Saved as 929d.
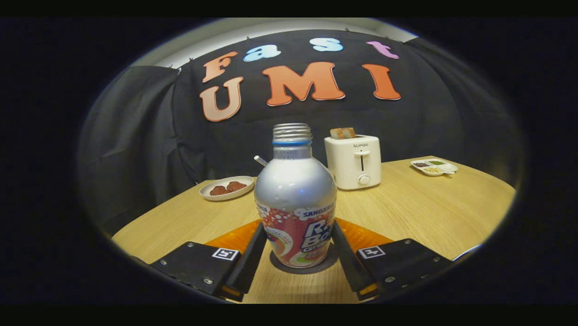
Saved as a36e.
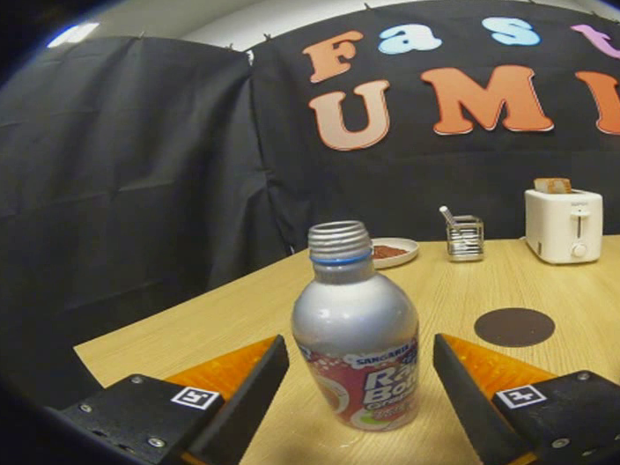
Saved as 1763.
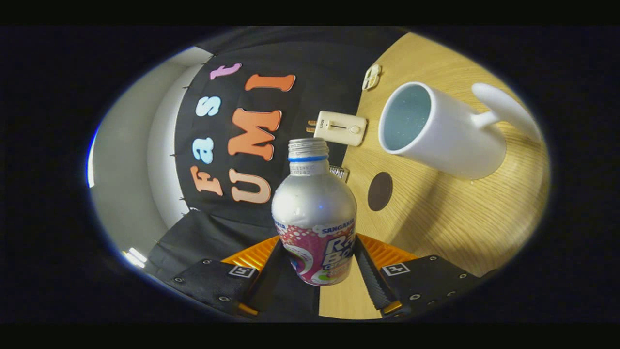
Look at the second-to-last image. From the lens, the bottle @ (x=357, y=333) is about 14 cm away.
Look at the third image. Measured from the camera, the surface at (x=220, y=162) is 97 cm away.
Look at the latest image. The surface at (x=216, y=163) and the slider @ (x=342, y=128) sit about 92 cm from each other.
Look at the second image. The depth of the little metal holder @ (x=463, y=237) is 58 cm.
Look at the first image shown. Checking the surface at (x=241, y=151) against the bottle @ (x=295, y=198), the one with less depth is the bottle @ (x=295, y=198).
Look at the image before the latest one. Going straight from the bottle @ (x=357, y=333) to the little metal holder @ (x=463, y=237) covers 55 cm.
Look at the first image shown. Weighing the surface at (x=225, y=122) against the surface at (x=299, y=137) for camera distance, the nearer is the surface at (x=299, y=137).
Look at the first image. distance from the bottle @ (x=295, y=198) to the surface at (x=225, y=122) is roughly 92 cm
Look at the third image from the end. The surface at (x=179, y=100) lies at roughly 82 cm from the camera.
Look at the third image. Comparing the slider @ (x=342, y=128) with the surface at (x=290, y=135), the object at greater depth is the surface at (x=290, y=135).
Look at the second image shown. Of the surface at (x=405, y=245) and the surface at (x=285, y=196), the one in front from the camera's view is the surface at (x=405, y=245).
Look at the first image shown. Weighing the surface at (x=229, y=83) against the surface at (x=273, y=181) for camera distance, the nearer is the surface at (x=273, y=181).
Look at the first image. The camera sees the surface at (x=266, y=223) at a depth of 11 cm.
